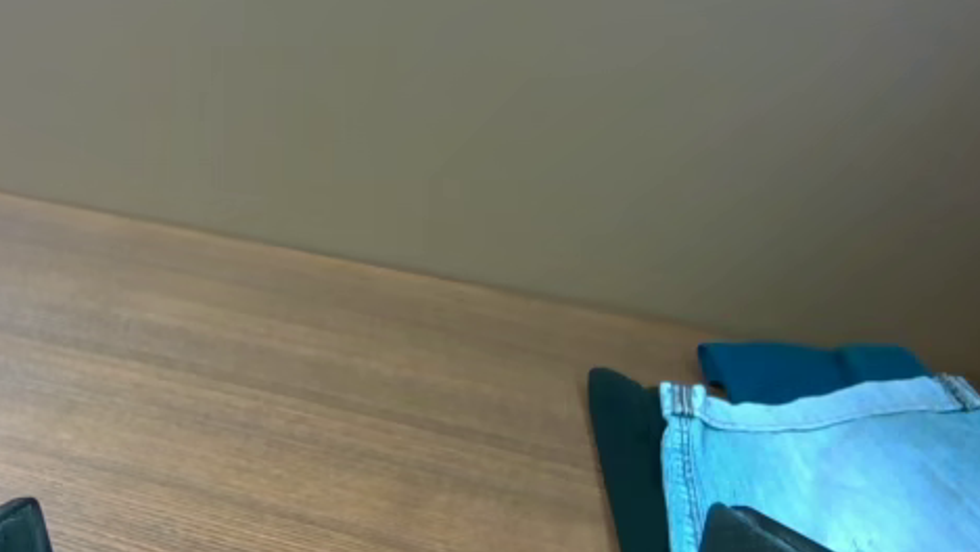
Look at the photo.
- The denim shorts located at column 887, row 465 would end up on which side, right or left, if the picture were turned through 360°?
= right
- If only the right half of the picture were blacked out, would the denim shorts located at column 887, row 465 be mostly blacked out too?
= yes
